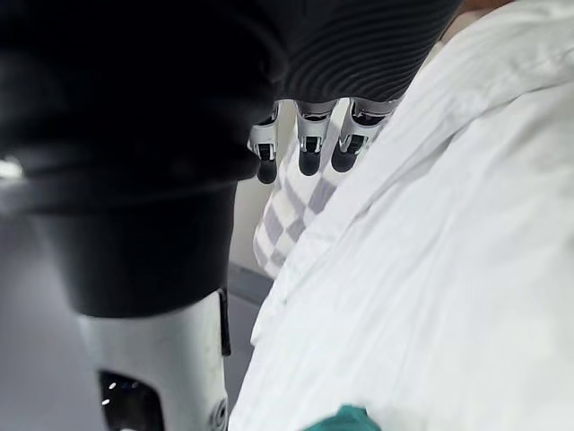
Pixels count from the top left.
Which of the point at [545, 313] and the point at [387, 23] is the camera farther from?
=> The point at [545, 313].
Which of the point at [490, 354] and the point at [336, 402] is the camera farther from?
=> The point at [336, 402].
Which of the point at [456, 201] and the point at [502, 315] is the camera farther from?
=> The point at [456, 201].
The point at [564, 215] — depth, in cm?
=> 20.1 cm.
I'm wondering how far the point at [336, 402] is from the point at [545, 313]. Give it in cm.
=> 19.2 cm.
